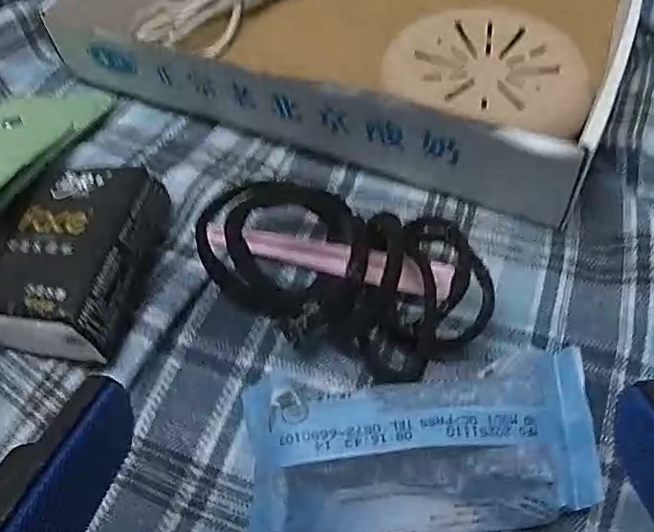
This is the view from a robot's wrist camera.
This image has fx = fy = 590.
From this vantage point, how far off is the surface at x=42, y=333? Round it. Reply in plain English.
The camera sees the surface at x=42, y=333 at a depth of 6in.
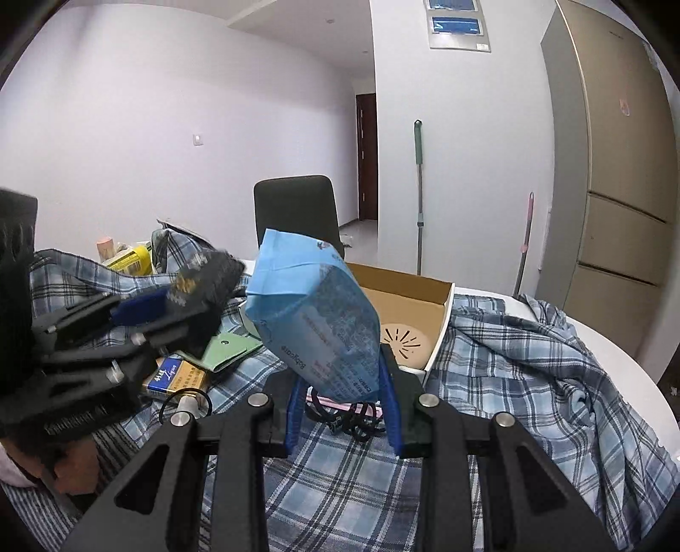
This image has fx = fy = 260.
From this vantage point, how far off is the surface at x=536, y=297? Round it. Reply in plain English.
The camera sees the surface at x=536, y=297 at a depth of 43in.
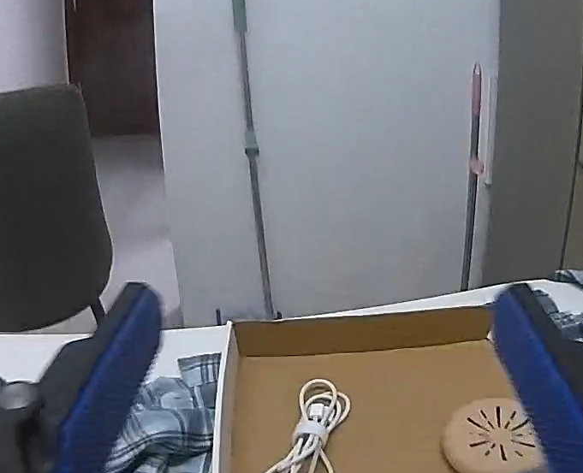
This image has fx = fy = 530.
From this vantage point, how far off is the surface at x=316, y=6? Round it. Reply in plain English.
The camera sees the surface at x=316, y=6 at a depth of 51in.
